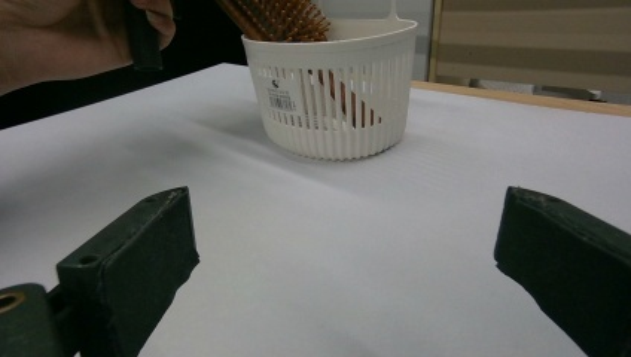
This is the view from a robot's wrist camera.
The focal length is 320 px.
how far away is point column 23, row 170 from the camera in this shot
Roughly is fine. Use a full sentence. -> In camera coordinates, point column 23, row 170 has a depth of 0.33 metres.
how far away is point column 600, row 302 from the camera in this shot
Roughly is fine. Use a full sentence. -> In camera coordinates, point column 600, row 302 has a depth of 0.06 metres.
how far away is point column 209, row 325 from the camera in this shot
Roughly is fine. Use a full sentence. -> In camera coordinates, point column 209, row 325 has a depth of 0.16 metres.
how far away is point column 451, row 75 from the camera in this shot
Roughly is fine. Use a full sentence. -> In camera coordinates, point column 451, row 75 has a depth of 1.40 metres.
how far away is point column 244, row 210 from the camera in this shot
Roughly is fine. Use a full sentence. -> In camera coordinates, point column 244, row 210 has a depth of 0.24 metres.
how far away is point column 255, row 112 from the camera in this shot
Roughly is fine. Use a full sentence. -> In camera coordinates, point column 255, row 112 has a depth of 0.41 metres.
